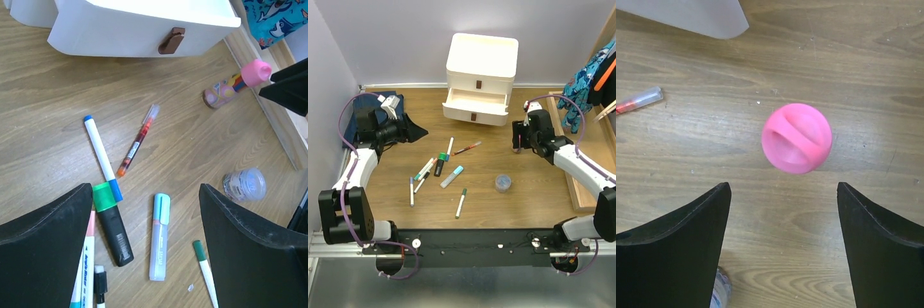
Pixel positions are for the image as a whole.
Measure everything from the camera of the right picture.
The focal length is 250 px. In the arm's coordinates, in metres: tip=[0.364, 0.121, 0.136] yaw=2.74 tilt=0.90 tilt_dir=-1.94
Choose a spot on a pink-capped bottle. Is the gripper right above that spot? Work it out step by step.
Pink-capped bottle: pixel (797, 137)
Where the gripper would land: (791, 177)
Error right in the image ≈ 0.009 m
Error up in the image ≈ 0.029 m
Image right, in the arm's axes = (cos(yaw), sin(yaw)) = (cos(2.74), sin(2.74)) = (-0.920, 0.391)
Image up, in the arm's axes = (-sin(yaw), cos(yaw)) = (-0.391, -0.920)
Move = error right × image right + error up × image up = 0.009 × (-0.920, 0.391) + 0.029 × (-0.391, -0.920) = (-0.020, -0.023) m
New position = tip + move = (0.364, 0.121) + (-0.020, -0.023) = (0.344, 0.098) m
Distance to move = √((-0.020)² + (-0.023)²) = 0.030 m
Lined up (within 0.02 m)? 0.030 ≥ 0.02, so no
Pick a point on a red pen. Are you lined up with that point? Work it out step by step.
Red pen: pixel (624, 106)
Where the gripper would land: (791, 177)
Error right in the image ≈ -0.177 m
Error up in the image ≈ 0.077 m
Image right, in the arm's axes = (cos(yaw), sin(yaw)) = (cos(2.74), sin(2.74)) = (-0.920, 0.391)
Image up, in the arm's axes = (-sin(yaw), cos(yaw)) = (-0.391, -0.920)
Move = error right × image right + error up × image up = -0.177 × (-0.920, 0.391) + 0.077 × (-0.391, -0.920) = (0.133, -0.140) m
New position = tip + move = (0.364, 0.121) + (0.133, -0.140) = (0.497, -0.019) m
Distance to move = √(0.133² + (-0.140)²) = 0.193 m
Lined up (within 0.02 m)? 0.193 ≥ 0.02, so no
